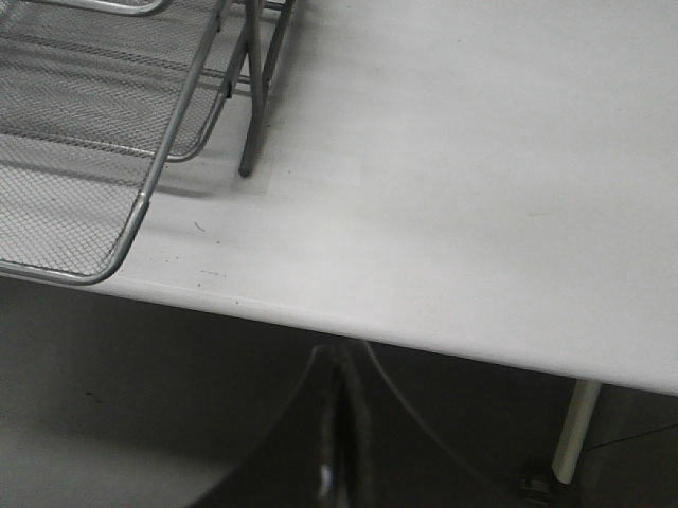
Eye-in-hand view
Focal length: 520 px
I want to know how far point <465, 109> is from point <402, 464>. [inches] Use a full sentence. The distance from point <465, 109> to point <402, 464> is 17.9 inches.
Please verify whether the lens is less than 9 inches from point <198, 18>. no
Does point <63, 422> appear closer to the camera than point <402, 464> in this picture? no
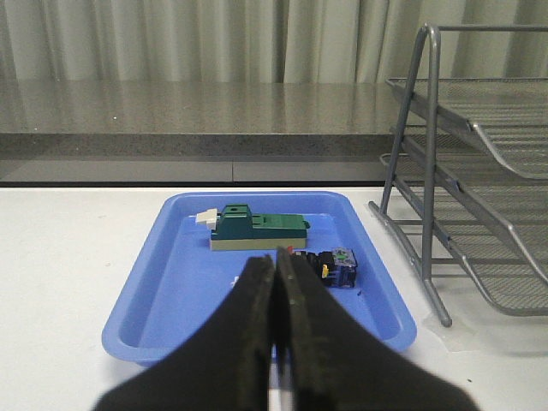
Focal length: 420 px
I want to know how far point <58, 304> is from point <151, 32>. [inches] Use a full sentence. The distance from point <58, 304> to point <151, 32> is 37.4 inches.
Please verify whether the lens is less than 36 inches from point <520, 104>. yes
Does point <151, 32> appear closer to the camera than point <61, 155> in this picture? no
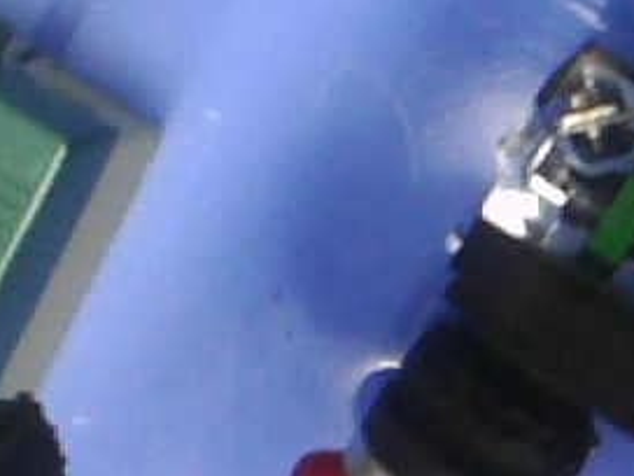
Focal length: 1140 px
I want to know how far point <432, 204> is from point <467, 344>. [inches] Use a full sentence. The distance from point <432, 204> to point <467, 344> is 1.3 inches.
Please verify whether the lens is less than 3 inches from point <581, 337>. no
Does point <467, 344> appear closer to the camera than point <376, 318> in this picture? yes
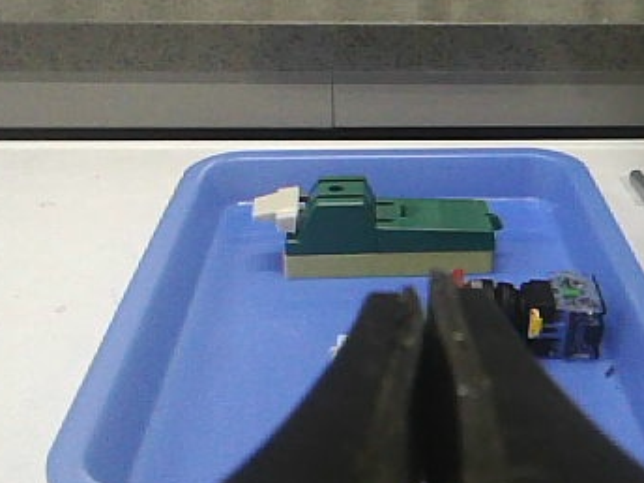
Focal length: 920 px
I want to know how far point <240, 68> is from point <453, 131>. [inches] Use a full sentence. The distance from point <240, 68> to point <453, 131> is 7.0 inches.
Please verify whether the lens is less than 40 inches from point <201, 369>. yes
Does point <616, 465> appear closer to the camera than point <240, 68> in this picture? yes
